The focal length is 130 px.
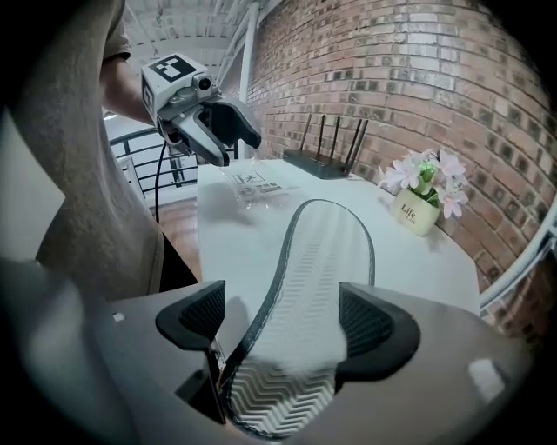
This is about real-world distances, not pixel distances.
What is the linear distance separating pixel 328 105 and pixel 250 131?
65.9cm

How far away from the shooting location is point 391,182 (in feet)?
0.795

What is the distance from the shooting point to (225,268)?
14.0 cm

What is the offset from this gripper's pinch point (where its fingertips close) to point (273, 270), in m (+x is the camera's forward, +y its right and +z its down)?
(0.040, -0.001, 0.008)

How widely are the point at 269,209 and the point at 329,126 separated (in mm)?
627

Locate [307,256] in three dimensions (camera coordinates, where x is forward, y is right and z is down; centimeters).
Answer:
(16.8, 3.5, 5.1)

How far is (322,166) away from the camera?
1.286 ft

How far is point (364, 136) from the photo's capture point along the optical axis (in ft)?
1.455

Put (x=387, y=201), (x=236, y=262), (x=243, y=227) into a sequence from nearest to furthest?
(x=236, y=262) < (x=243, y=227) < (x=387, y=201)

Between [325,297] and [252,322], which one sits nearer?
[252,322]

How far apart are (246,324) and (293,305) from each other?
49 mm

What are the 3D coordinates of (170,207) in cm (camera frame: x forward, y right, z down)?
(143.2, -146.2, -15.0)

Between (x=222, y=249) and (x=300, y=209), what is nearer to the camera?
(x=222, y=249)

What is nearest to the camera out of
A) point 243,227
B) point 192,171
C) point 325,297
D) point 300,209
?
point 325,297

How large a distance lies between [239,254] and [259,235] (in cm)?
4.1

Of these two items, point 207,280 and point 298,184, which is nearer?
point 207,280

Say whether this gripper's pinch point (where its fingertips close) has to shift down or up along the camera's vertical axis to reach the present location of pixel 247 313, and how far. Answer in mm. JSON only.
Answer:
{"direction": "down", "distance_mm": 37}

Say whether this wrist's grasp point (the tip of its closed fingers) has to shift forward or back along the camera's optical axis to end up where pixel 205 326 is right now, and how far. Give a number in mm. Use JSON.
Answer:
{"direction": "back", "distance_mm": 49}

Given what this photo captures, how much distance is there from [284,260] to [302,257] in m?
0.025

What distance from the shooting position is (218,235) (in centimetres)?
17.8

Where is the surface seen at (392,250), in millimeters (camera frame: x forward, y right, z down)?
(187, 197, 57)

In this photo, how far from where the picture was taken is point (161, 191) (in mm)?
1436

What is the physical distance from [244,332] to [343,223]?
225mm

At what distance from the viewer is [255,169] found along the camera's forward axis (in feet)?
1.391

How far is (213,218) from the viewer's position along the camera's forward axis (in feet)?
0.680

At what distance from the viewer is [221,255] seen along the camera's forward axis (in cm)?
15.3

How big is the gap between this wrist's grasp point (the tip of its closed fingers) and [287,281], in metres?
0.038
